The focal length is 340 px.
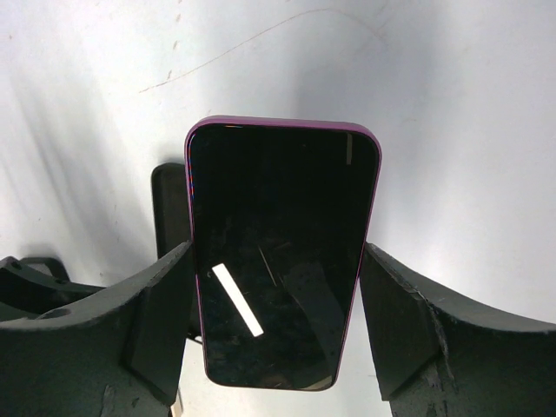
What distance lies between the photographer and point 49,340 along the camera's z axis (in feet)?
0.175

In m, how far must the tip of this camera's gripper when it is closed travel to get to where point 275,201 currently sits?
0.028

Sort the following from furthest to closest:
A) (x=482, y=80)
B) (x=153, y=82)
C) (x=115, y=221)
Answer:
(x=115, y=221), (x=153, y=82), (x=482, y=80)

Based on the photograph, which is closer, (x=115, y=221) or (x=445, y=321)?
(x=445, y=321)

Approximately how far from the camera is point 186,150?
12.3cm

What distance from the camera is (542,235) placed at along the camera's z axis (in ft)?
0.543

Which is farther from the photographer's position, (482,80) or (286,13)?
(286,13)

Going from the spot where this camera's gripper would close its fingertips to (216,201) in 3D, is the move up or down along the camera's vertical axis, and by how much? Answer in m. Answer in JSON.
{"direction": "up", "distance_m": 0.021}

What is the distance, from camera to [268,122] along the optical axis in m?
0.119

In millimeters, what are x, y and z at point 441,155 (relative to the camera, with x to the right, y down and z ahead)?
(82, -28, 172)

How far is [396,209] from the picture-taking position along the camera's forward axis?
0.191 metres

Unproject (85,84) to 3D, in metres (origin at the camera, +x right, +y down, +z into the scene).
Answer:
(-0.151, -0.097, 0.258)

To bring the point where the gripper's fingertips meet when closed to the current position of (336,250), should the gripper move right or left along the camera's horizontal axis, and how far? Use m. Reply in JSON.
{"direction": "right", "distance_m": 0.024}

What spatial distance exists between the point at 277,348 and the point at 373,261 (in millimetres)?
74

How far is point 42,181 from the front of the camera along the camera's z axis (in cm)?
32.1

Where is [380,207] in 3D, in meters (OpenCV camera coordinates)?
(0.057, -0.002, 0.194)

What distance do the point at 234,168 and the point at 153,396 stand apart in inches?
3.02

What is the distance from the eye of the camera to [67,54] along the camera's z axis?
0.255 m

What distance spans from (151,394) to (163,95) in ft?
0.638

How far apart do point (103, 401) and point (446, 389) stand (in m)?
0.074

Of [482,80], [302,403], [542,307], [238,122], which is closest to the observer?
[238,122]

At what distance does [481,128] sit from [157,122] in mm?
202

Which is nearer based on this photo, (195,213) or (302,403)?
(195,213)

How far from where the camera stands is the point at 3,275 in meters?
0.238

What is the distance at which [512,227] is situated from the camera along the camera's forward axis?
0.170 metres

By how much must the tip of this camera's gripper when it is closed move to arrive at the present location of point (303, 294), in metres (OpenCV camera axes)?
(0.011, 0.020, 0.001)

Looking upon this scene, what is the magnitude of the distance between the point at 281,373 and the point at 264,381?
0.46 inches
